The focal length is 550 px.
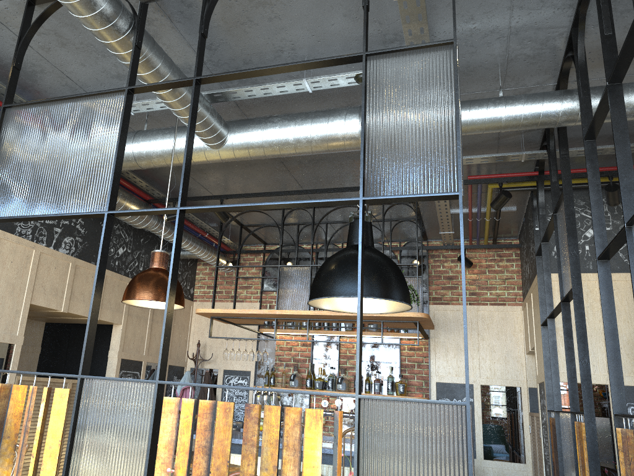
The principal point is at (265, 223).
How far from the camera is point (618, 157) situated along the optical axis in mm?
2076

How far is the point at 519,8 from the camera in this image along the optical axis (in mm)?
2721

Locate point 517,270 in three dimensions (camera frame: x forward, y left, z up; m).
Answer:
(6.26, -2.90, -0.53)

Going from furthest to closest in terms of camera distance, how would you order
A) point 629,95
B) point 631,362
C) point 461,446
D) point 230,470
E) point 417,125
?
point 230,470 > point 631,362 > point 629,95 > point 417,125 > point 461,446

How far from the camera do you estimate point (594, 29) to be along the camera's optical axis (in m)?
2.83

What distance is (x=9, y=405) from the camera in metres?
2.17

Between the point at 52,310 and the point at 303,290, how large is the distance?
2.43 metres

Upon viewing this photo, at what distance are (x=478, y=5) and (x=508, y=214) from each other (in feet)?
11.2

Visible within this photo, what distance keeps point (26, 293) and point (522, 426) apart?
515cm

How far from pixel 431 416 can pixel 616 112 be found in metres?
1.42

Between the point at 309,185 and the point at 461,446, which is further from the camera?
the point at 309,185

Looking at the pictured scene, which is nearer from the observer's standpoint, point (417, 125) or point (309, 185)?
point (417, 125)

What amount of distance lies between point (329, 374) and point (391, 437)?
512 centimetres

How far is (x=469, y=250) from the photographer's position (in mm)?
6508

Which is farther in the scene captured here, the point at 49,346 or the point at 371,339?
the point at 49,346

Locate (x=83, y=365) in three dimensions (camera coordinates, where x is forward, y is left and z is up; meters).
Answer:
(2.11, 0.70, -0.55)

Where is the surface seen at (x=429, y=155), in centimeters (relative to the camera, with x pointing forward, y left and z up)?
(190, -57, 24)

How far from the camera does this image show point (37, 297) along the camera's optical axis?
4.83 meters

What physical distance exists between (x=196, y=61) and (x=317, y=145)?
1.25 metres

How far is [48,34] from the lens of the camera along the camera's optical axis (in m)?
3.20

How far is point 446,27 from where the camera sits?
114 inches

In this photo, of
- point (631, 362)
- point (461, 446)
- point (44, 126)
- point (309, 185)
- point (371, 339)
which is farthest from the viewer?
point (371, 339)

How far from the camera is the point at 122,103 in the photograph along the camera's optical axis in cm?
246
